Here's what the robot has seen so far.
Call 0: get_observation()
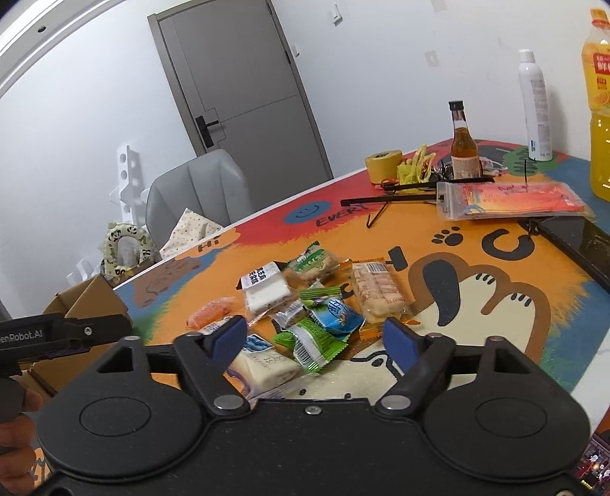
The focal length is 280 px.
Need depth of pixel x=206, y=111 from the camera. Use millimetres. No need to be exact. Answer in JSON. {"answer_mm": 1703}
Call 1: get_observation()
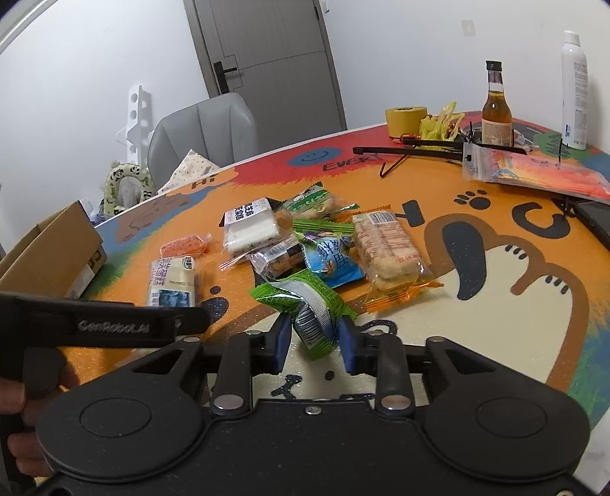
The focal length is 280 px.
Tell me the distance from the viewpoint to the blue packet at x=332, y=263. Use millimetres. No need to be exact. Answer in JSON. {"answer_mm": 196}
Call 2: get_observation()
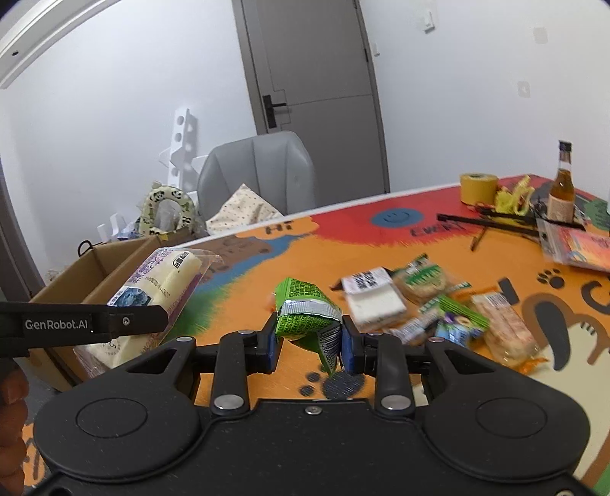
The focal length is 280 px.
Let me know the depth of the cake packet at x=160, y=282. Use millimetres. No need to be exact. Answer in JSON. {"answer_mm": 183}
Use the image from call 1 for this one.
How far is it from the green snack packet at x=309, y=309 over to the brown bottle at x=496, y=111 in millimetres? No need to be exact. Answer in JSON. {"answer_mm": 407}
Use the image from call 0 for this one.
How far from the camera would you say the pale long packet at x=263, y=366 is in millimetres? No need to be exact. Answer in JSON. {"answer_mm": 211}
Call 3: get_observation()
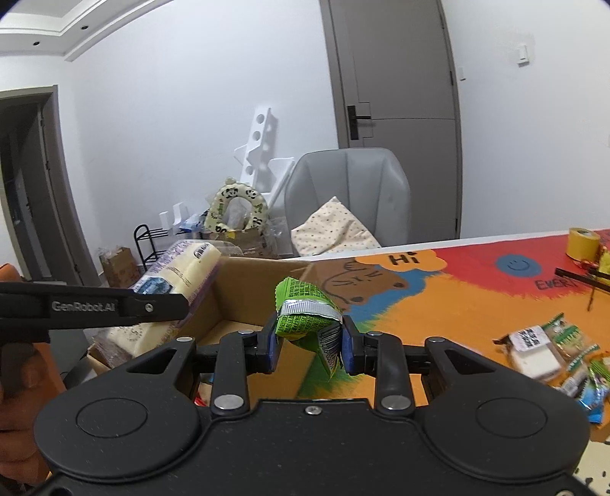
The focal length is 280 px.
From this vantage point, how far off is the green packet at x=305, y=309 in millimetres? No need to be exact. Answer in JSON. {"answer_mm": 123}
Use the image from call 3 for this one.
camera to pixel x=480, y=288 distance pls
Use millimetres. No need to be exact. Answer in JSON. {"answer_mm": 384}
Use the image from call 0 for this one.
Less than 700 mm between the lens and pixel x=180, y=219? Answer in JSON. {"answer": false}
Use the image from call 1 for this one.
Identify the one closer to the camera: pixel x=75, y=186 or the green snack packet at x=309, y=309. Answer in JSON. {"answer": "green snack packet at x=309, y=309"}
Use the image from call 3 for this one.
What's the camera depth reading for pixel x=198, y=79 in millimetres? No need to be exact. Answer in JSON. {"answer_mm": 1653}
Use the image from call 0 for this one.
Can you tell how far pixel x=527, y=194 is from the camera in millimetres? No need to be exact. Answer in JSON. {"answer_mm": 309}
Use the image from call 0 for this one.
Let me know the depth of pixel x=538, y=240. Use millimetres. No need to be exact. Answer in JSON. {"answer_mm": 260}
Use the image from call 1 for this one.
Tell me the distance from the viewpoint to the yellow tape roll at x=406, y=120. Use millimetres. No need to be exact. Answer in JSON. {"answer_mm": 449}
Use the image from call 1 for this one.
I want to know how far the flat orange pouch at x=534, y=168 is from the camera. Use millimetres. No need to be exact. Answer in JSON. {"answer_mm": 251}
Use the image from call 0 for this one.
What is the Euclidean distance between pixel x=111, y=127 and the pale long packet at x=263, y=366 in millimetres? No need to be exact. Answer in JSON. {"answer_mm": 2114}
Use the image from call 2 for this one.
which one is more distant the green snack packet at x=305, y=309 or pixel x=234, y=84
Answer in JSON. {"answer": "pixel x=234, y=84"}
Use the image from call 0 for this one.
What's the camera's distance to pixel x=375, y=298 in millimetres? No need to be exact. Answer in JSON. {"answer_mm": 241}
